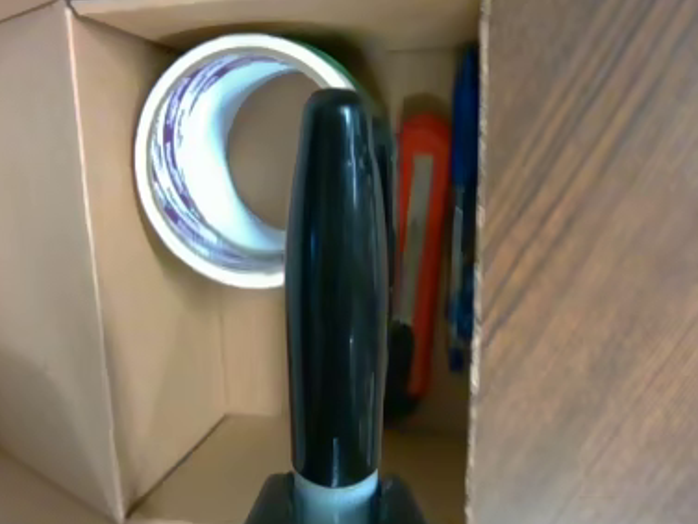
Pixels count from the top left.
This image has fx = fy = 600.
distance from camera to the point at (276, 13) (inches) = 8
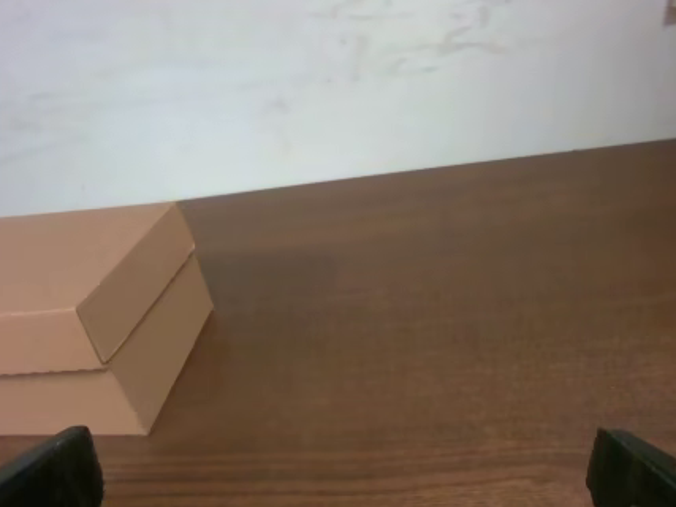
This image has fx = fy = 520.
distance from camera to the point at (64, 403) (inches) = 13
